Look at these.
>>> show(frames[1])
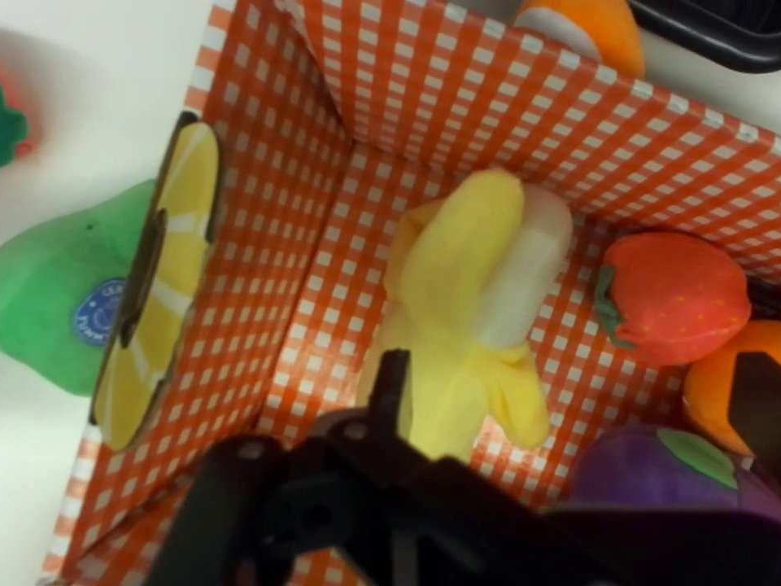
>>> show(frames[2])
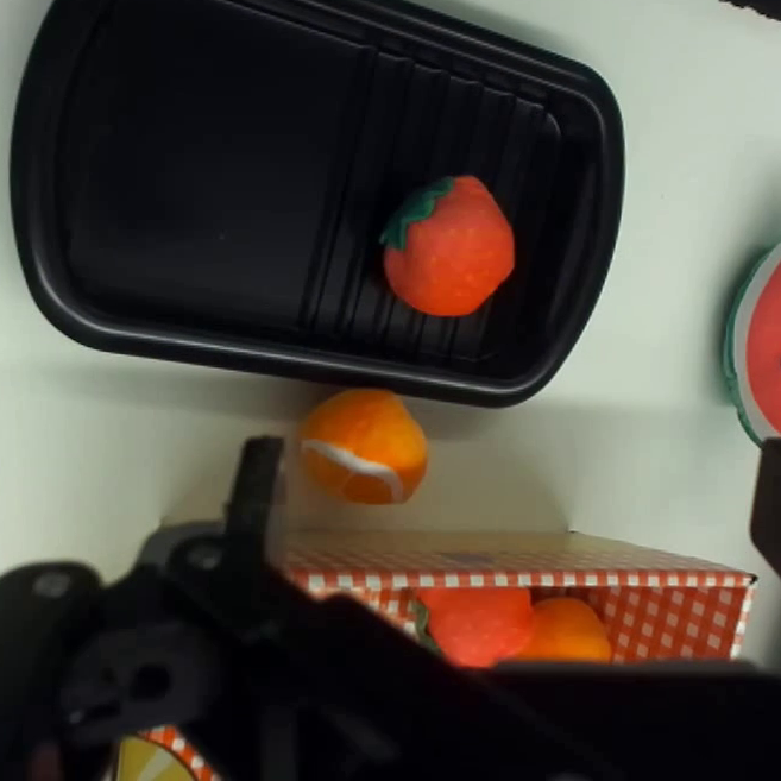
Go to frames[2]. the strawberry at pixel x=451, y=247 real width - 6 centimeters
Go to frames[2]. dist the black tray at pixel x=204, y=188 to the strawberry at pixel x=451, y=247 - 10 centimeters
